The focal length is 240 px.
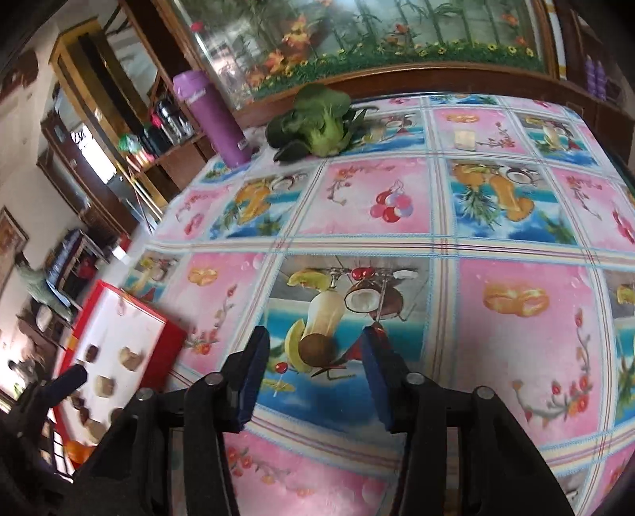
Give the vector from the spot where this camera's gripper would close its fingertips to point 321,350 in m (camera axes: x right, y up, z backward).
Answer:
(0.003, -0.017, -0.026)

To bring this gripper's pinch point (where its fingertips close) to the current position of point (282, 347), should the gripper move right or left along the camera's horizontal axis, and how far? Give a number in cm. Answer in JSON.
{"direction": "left", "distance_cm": 2.4}

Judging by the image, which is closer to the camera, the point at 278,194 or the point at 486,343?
the point at 486,343

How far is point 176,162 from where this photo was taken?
4.287ft

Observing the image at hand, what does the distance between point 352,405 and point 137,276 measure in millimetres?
356

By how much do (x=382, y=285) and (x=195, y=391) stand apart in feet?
0.446

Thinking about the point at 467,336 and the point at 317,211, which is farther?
the point at 317,211

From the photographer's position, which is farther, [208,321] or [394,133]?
[394,133]

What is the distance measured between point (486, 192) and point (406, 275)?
12.5 centimetres

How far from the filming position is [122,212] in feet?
8.857

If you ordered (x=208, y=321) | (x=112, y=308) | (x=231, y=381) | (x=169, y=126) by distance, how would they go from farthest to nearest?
(x=169, y=126) → (x=112, y=308) → (x=208, y=321) → (x=231, y=381)

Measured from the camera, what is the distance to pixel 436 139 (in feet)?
0.849

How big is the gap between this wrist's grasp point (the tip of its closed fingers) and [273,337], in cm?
5.7

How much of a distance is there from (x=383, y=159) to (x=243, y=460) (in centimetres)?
32.2

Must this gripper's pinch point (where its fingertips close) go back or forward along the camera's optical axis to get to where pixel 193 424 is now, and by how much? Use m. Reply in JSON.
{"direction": "back", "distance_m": 0.075}

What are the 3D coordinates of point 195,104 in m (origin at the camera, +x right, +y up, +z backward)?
(-0.212, 0.290, -0.323)

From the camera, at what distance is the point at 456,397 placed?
6.4 centimetres

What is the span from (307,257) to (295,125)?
0.180 metres

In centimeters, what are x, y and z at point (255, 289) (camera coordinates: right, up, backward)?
(-5.2, -1.8, -21.0)

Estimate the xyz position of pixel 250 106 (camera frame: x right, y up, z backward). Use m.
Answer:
(-0.347, 0.878, -1.080)

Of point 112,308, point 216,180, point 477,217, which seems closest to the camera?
point 477,217

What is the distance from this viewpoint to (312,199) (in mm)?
262

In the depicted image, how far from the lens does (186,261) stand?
11.18 inches

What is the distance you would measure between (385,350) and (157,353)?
0.190 meters

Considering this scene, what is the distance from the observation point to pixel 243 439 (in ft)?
0.427

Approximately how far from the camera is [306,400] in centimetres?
13.7

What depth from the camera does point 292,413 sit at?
134mm
